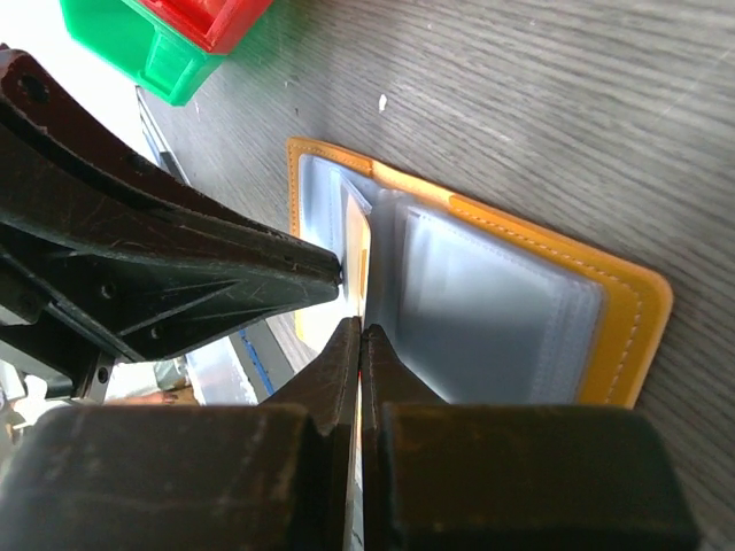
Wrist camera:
I want the one farther from the camera, the spot at 268,381 or the spot at 633,341. The farther one is the spot at 268,381.
Need the closer of the spot at 464,513 and the spot at 66,269 to the camera. The spot at 464,513 is closer.
Under 30 cm from the camera, the spot at 62,324? Write 1 for yes and 0 for no. 1
Please compare the spot at 703,273 and the spot at 139,51 and say which is nearer to the camera. It's the spot at 703,273.
Checking: how far is the spot at 66,269 from the spot at 703,273? No need to be exact. About 16 cm, straight-line.
need distance the spot at 268,381 to the spot at 139,51
No need to be exact. ~24 cm
How distant is the spot at 633,341 from the spot at 62,324? No need to be exact. 17 cm or so.
